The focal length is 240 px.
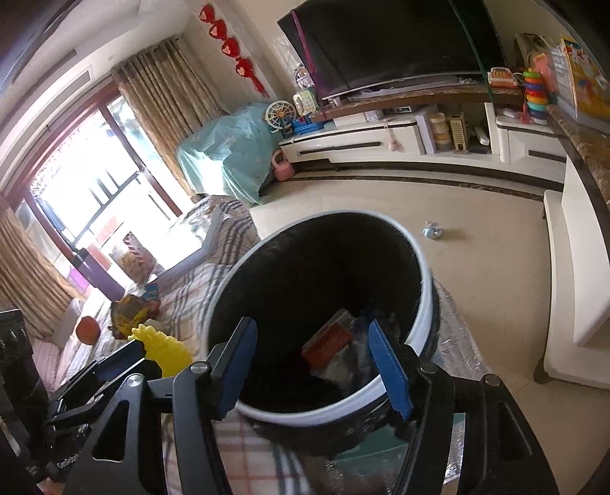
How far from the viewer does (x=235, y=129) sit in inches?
67.68

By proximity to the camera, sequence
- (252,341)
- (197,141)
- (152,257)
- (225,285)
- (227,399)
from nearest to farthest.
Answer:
1. (227,399)
2. (252,341)
3. (225,285)
4. (152,257)
5. (197,141)

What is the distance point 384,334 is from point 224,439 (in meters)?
0.148

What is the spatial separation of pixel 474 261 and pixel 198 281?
77.6 cm

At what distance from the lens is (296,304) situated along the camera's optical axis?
284 mm

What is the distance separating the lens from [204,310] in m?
0.237

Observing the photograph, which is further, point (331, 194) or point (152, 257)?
point (331, 194)

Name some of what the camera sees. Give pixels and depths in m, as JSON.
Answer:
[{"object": "crumpled scrap", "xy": [432, 230], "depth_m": 0.777}, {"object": "floor", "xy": [477, 267], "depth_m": 0.621}, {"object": "trash bin", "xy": [425, 305], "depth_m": 0.124}, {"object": "red carton", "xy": [328, 341], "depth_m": 0.292}]

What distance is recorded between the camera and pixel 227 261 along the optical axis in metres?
0.336

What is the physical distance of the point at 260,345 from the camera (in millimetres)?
248

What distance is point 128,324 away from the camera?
245 mm

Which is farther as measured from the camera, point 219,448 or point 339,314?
point 339,314

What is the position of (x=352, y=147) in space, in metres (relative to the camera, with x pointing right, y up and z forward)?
(0.258, 0.700, 1.300)

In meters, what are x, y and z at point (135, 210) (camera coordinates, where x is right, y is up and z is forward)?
(-2.863, 0.838, 3.021)

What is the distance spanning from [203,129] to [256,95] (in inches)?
26.86

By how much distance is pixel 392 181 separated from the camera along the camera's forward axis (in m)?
1.192

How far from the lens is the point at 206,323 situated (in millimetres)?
203

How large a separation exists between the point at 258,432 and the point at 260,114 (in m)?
2.046
